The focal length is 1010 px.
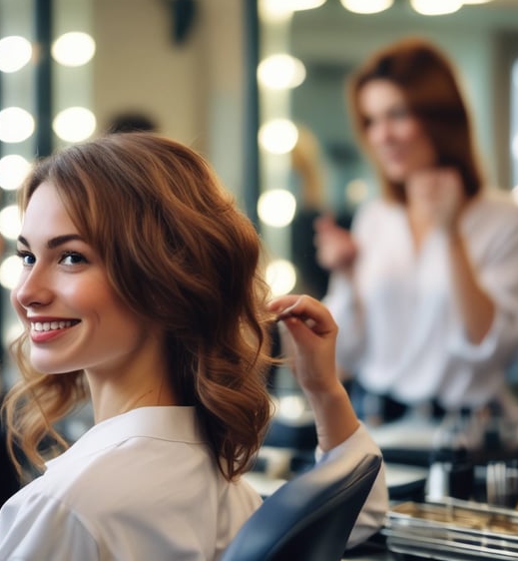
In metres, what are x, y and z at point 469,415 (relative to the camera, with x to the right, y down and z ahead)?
(0.43, 0.28, 2.08)

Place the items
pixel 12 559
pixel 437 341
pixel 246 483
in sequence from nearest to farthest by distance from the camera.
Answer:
pixel 12 559
pixel 246 483
pixel 437 341

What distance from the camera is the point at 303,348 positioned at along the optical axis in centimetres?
108

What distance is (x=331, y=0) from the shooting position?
2.80m

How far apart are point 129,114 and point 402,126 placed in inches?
69.2

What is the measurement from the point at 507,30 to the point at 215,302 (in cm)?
201

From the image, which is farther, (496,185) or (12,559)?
(496,185)

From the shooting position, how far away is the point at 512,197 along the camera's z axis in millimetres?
2596

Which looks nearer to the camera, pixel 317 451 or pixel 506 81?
pixel 317 451

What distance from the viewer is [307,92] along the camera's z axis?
115 inches

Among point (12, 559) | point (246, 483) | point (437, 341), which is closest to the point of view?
point (12, 559)

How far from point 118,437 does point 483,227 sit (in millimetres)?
1627

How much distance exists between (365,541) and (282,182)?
179cm

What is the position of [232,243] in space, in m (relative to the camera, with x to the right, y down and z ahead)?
(-0.03, -0.04, 0.96)

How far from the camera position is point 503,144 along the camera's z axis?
2.71 m

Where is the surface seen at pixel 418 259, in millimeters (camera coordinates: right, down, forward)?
(402, -54, 2546)

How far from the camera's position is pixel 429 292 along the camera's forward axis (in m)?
2.51

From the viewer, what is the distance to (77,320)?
3.05ft

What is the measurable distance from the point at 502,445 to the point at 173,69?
2645mm

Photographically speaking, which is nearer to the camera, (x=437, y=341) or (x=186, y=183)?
(x=186, y=183)

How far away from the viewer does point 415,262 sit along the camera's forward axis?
2.55 meters

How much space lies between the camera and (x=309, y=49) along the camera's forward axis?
291cm

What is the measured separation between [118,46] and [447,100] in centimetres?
193
